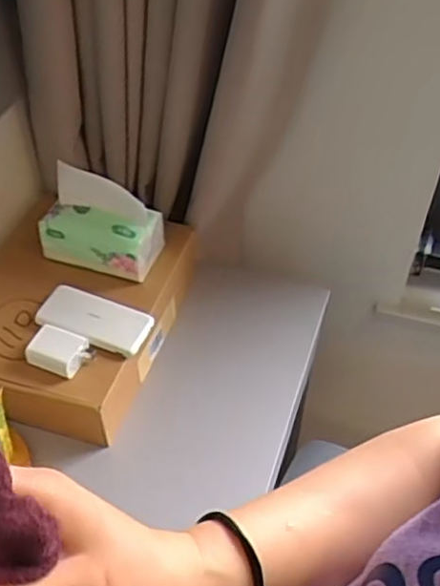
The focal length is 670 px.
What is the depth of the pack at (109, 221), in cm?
90.9
